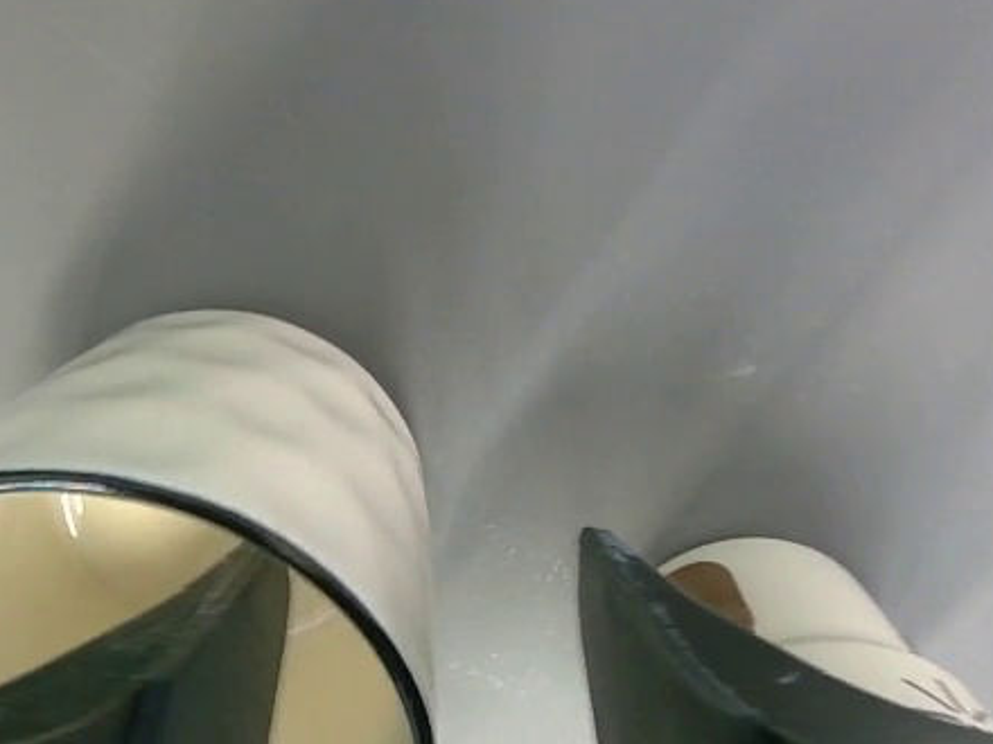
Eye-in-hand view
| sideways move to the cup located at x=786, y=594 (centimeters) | right: 7.0 |
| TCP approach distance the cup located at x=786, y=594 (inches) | 0.3 |
